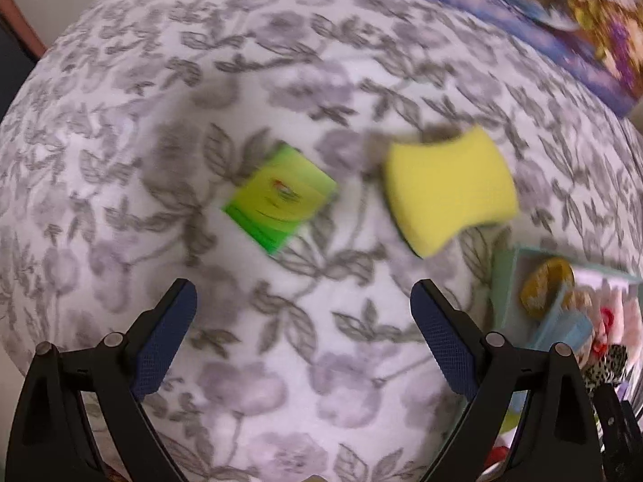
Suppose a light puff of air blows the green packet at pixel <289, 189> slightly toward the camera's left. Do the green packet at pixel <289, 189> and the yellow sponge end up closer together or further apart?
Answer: Further apart
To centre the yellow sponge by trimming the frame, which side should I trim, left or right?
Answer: Left
